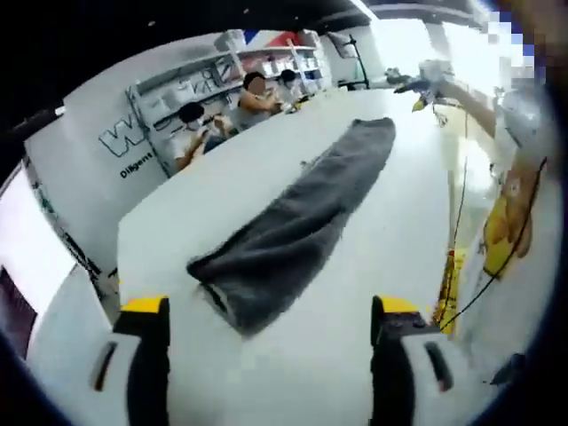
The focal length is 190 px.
(1) Say the depth of pixel <439, 245>.
Solution: Estimated at 7.3 inches.
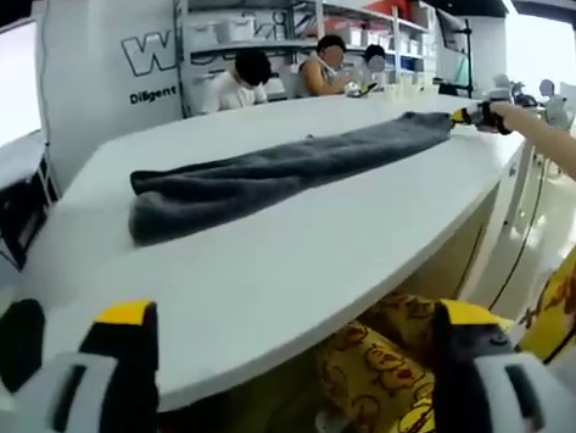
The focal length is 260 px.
(2) Say the depth of pixel <298, 261>.
Solution: Estimated at 8.4 inches.
